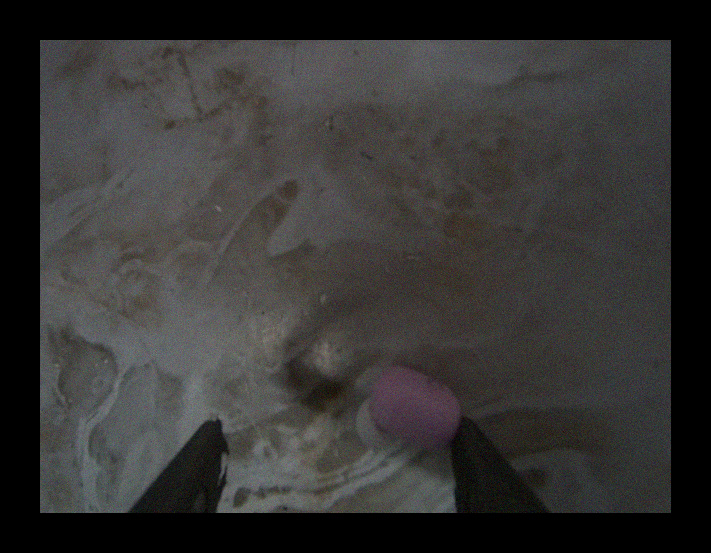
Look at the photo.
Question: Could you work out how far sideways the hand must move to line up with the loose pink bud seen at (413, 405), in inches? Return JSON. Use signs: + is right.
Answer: {"right_in": 0.8}

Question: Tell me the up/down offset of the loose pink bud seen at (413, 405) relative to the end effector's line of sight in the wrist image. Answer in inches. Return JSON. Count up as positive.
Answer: {"up_in": 0.4}

